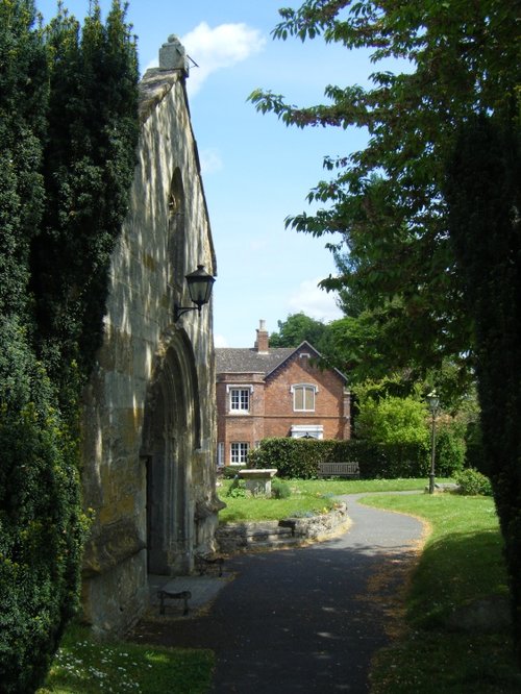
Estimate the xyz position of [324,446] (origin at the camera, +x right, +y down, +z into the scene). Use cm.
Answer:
(358, 556, 4016)

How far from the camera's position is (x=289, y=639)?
8758 mm

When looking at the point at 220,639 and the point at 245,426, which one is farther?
the point at 245,426

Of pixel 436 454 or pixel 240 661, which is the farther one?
pixel 436 454

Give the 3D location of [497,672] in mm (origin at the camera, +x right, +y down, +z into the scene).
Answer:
(2173, 2985, 6594)

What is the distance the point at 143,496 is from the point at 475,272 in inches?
231

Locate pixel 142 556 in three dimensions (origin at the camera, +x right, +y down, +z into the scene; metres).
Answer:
(-1.59, 2.83, 9.68)

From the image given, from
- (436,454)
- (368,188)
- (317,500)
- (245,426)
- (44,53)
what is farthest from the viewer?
(245,426)

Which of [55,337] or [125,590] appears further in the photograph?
[125,590]

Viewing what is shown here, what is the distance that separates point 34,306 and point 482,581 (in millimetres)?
7927

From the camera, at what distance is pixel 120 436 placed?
864 centimetres

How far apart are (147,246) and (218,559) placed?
5817 millimetres

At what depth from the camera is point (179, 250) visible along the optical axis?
12.3 m

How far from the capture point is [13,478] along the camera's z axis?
476cm

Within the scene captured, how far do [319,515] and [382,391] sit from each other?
30.9 feet

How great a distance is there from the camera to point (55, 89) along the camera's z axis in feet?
20.5

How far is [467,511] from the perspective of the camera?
68.5 feet

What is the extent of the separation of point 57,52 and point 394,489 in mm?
28547

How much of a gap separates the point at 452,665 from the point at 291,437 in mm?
37102

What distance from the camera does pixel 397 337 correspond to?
941 cm

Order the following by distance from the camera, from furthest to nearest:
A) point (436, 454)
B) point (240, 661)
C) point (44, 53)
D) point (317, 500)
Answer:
point (436, 454)
point (317, 500)
point (240, 661)
point (44, 53)

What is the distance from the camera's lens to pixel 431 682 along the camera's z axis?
6703 millimetres

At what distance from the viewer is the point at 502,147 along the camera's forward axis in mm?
5945
